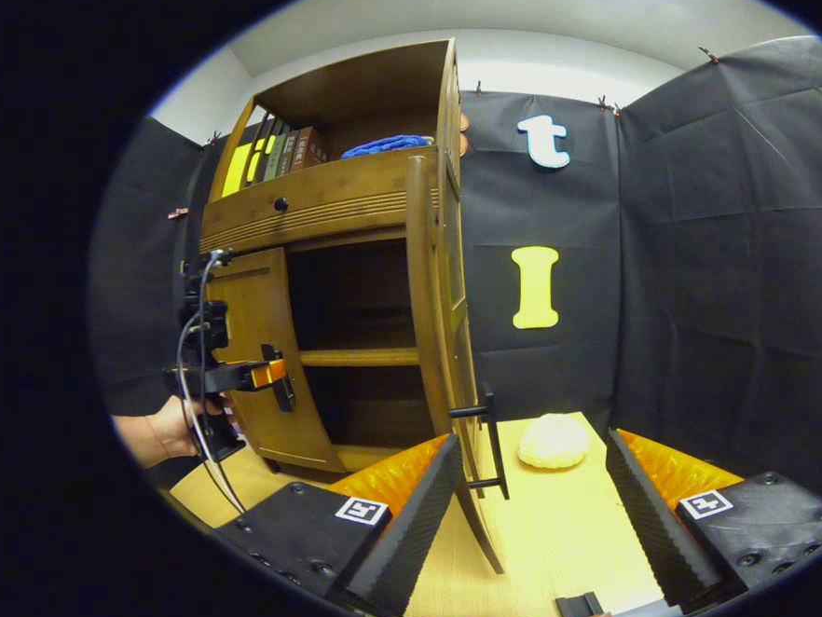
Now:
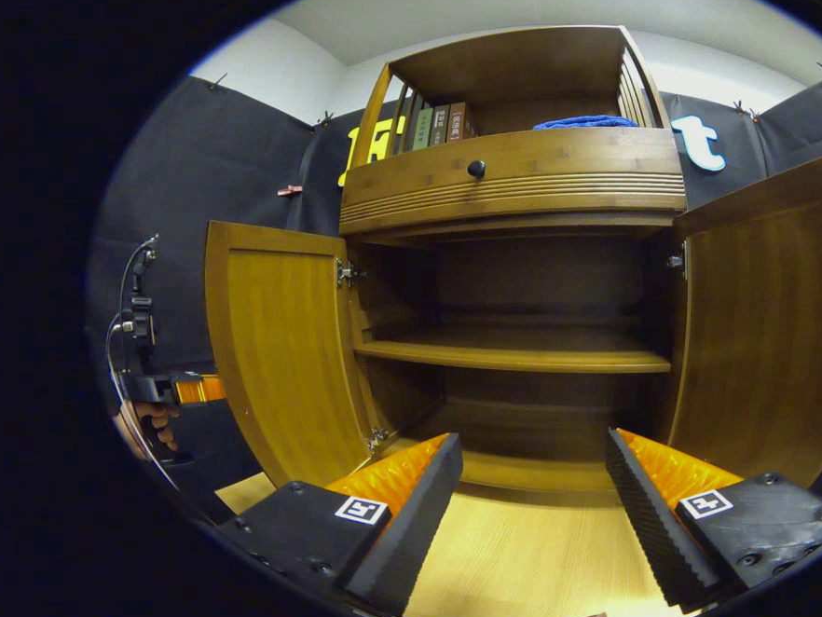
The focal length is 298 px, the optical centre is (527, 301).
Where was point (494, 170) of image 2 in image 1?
[293, 203]
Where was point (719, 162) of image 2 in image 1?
[564, 159]
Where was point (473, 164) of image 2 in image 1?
[278, 200]
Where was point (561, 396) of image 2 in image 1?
[408, 391]
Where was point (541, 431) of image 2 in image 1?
[391, 424]
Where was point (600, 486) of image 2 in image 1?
hidden
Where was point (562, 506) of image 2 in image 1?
hidden
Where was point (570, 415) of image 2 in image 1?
[420, 408]
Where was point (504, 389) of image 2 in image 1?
[358, 387]
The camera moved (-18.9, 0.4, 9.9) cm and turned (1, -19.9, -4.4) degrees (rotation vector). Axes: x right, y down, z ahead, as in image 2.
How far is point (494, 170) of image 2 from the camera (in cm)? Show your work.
Same point in image 1: (293, 203)
Lens distortion: too large to triangulate
Estimated depth ~ 38.9 cm
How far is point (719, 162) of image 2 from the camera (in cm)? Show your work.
Same point in image 1: (564, 159)
Lens distortion: too large to triangulate
Estimated depth ~ 85.4 cm
